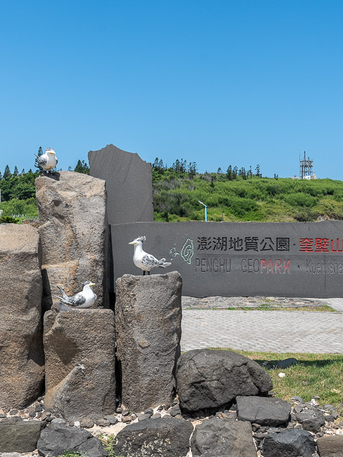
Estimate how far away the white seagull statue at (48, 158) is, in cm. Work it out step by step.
Edges: (39, 167), (55, 151)
Actual size ≈ 27.6 cm
Apparent size = √((55 − 39)² + (167 − 151)²) = 23 px
Focal length ≈ 520 px
Distance = focal length × actual size / apparent size = 520 × 27.6 / 23 = 624.0 cm
